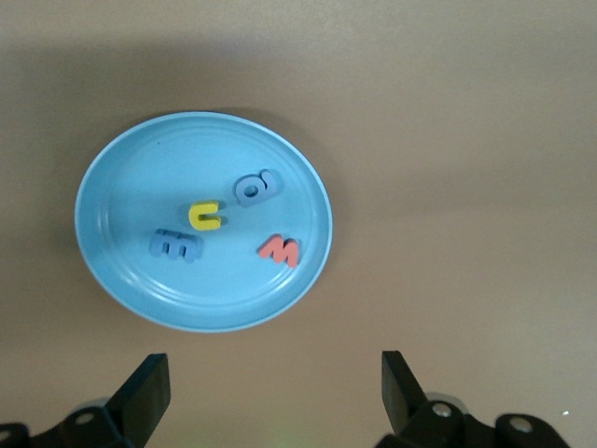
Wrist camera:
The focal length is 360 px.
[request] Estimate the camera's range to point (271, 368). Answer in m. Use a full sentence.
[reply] Along the camera's viewing axis, point (271, 368) is 0.402 m out.
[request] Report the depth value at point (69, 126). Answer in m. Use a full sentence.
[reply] Seen from the camera, point (69, 126) lies at a depth of 0.256 m.
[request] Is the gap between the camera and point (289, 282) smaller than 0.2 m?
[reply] no
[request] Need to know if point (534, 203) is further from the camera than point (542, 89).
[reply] yes
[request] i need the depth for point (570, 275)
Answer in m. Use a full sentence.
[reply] The depth of point (570, 275) is 0.399 m.
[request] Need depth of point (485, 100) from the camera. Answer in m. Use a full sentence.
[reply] Point (485, 100) is at a depth of 0.291 m.
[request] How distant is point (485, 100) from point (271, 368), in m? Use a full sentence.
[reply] From point (271, 368) to point (485, 100) it is 0.337 m.
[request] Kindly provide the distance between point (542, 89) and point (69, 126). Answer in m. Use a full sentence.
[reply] Measured in 3D, the distance from point (542, 89) to point (69, 126) is 0.368 m.
